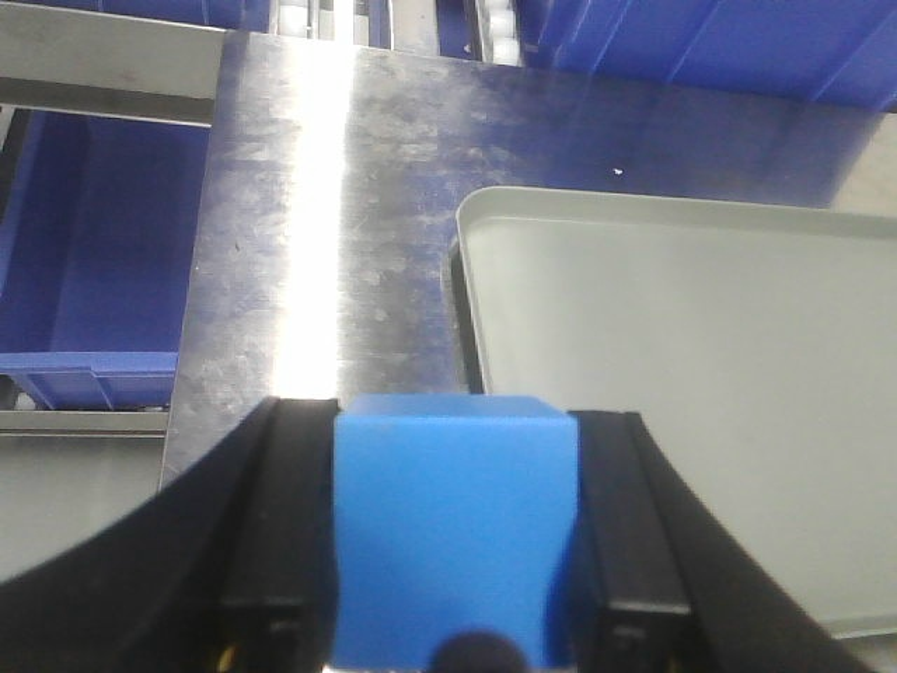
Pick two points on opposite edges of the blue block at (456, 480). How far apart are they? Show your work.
True size: about 3.2 cm
Edges: (453, 635), (458, 394)
Size in the image = sqrt((458 - 453)^2 + (635 - 394)^2) = 241 px
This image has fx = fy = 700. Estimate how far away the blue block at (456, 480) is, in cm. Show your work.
Distance from the camera = focal length * true size / size in the image = 700 * 3.2 / 241 = 9.3 cm
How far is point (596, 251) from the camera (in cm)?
39.5
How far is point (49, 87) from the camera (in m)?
0.508
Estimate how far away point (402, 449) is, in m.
0.093
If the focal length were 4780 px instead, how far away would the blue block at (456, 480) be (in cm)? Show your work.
Distance from the camera = focal length * true size / size in the image = 4780 * 3.2 / 241 = 63.5 cm
